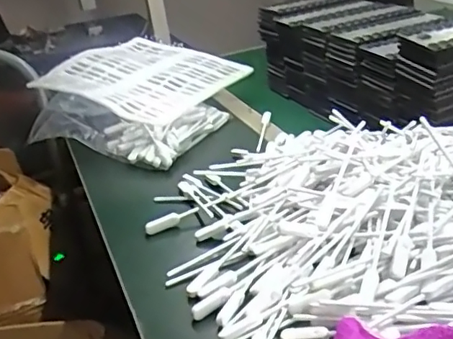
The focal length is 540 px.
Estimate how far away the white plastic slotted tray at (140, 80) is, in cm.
102.6
